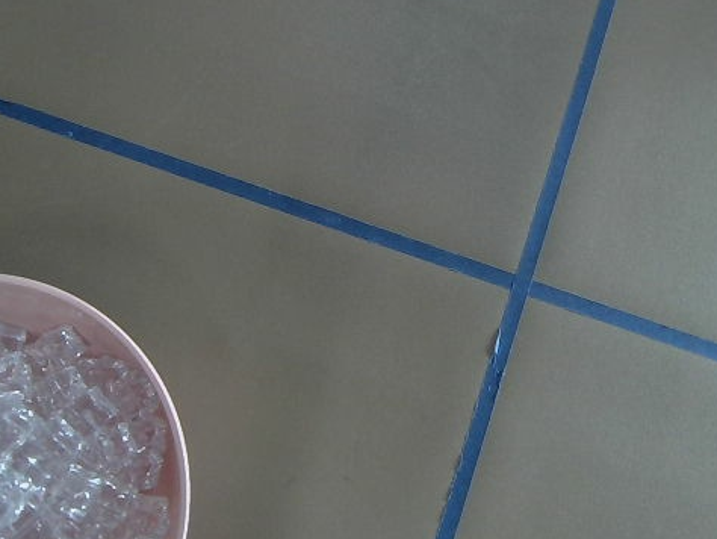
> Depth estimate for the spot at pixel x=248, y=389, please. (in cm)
Roughly 41.2 centimetres
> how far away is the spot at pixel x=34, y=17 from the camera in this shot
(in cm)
Roughly 43.5 centimetres
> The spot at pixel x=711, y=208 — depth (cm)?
Roughly 44.0 centimetres
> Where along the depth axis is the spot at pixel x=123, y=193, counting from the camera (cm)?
Roughly 42.3 centimetres
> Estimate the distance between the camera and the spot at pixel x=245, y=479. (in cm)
Roughly 40.6 centimetres
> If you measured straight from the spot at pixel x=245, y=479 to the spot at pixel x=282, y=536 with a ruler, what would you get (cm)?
Roughly 3.8 centimetres
